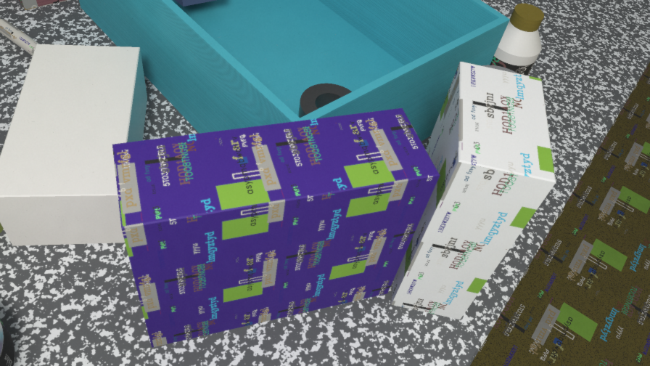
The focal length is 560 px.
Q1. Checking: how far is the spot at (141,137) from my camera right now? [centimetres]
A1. 52.4

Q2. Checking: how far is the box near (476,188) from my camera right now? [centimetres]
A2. 33.4

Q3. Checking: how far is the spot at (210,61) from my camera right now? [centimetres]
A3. 45.7

